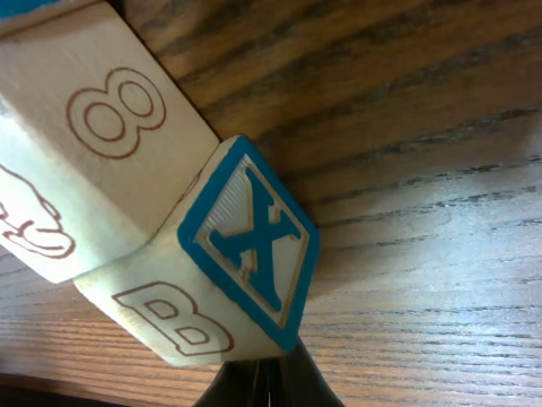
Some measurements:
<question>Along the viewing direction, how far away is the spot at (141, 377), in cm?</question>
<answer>17.5 cm</answer>
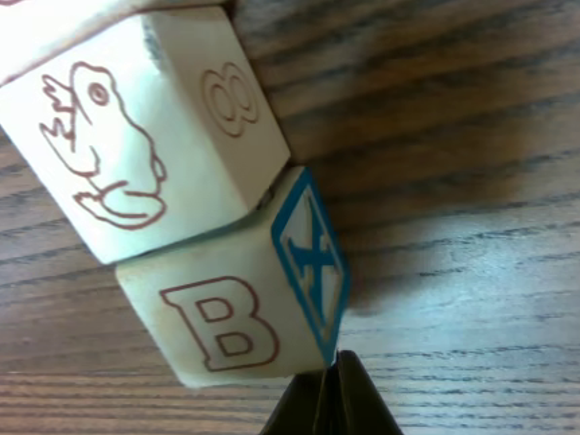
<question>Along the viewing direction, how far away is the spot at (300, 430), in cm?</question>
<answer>6.1 cm</answer>
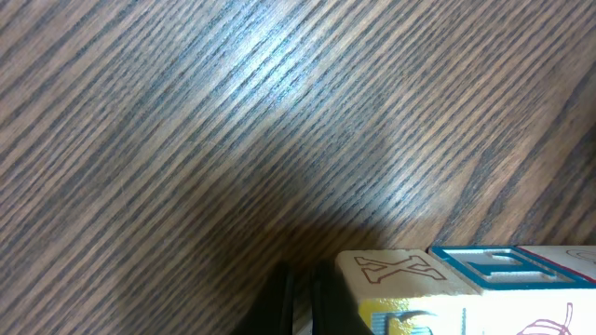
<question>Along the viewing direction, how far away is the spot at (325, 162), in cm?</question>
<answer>9.4 cm</answer>
